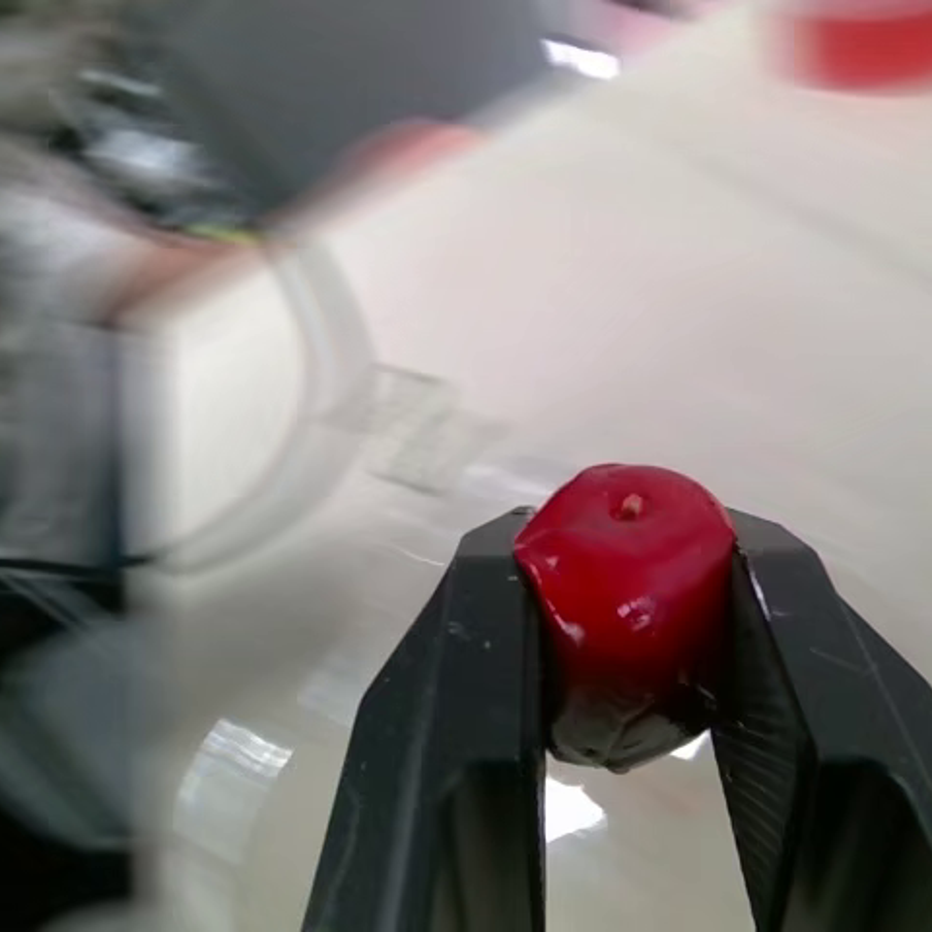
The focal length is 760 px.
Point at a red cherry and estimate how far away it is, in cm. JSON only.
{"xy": [624, 600], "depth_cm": 7.0}
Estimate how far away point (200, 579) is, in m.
0.396
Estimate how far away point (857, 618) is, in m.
0.067
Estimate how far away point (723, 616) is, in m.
0.074
